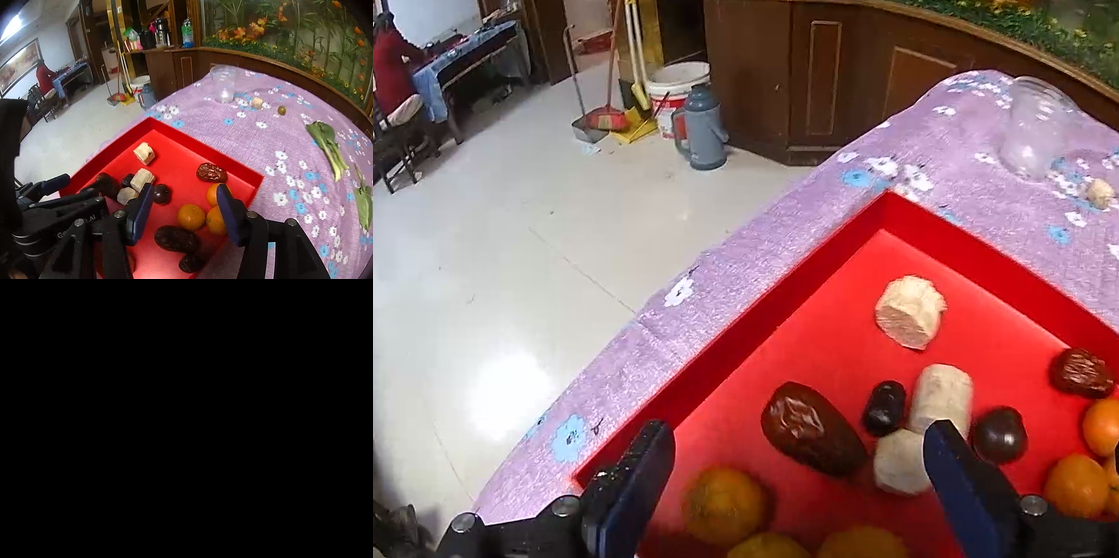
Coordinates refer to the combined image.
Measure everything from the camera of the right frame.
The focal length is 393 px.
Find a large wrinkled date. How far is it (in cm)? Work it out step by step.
Position in the image: (811, 428)
Endpoints: (795, 460), (836, 407)
Size in pixels = √((836 - 795)² + (460 - 407)²) = 67 px
Actual size ≈ 2.7 cm
Distance = focal length · actual size / size in pixels = 393 · 2.7 / 67 = 15.8 cm
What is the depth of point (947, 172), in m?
0.305
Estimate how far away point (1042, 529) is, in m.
0.061
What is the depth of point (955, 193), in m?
0.290
